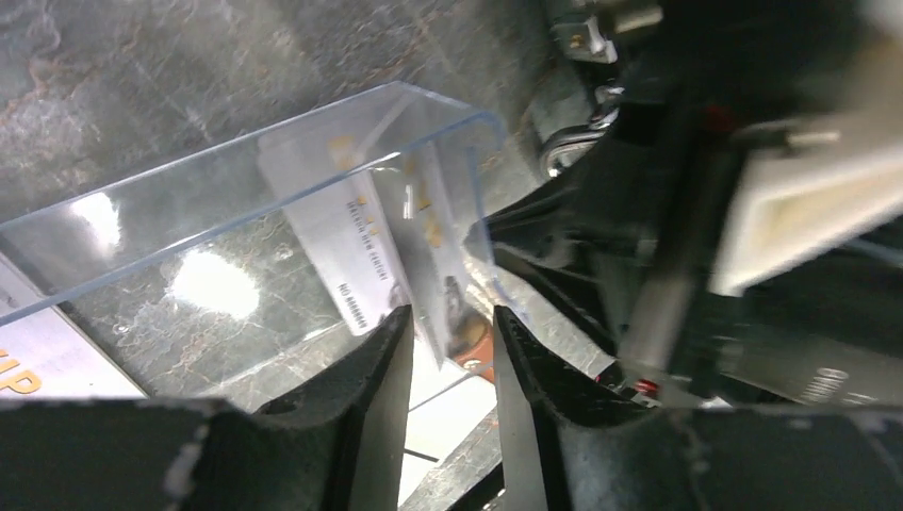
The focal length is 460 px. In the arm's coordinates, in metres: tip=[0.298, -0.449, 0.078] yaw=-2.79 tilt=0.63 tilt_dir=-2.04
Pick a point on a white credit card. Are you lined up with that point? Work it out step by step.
White credit card: pixel (54, 366)
Where the gripper would land, going straight down: (383, 240)
Error right in the picture ~ -0.121 m
Error up in the picture ~ -0.021 m
Picture right, in the arm's axes = (cos(yaw), sin(yaw)) = (cos(-2.79), sin(-2.79)) = (-0.939, -0.344)
Picture up, in the arm's axes = (-sin(yaw), cos(yaw)) = (0.344, -0.939)
Move = error right * picture right + error up * picture up = -0.121 * (-0.939, -0.344) + (-0.021) * (0.344, -0.939) = (0.106, 0.061) m
Goal = tip + move = (0.298, -0.449) + (0.106, 0.061) = (0.404, -0.388) m
Distance to move = sqrt(0.106**2 + 0.061**2) = 0.122 m
Lined up (within 0.02 m)? 0.122 >= 0.02, so no
